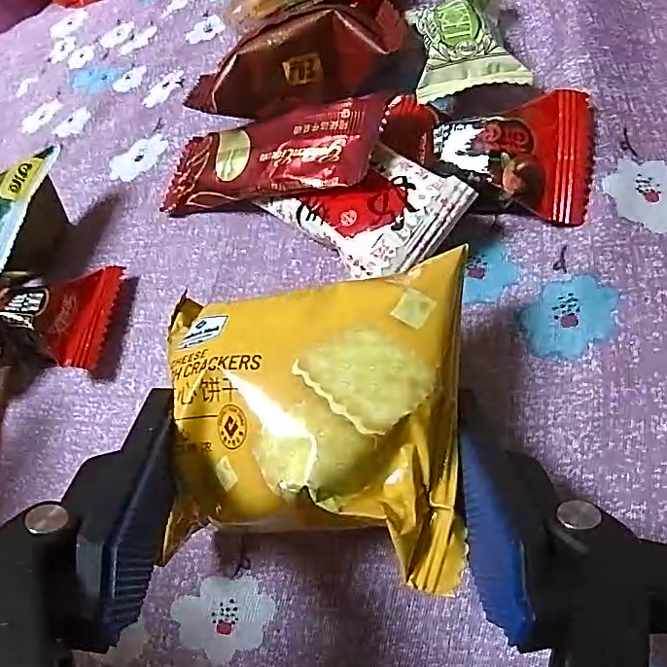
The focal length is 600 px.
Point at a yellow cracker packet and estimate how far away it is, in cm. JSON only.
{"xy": [316, 405], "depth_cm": 9.7}
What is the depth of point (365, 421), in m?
0.09
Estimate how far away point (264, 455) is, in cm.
9.5
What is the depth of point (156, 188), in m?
0.21
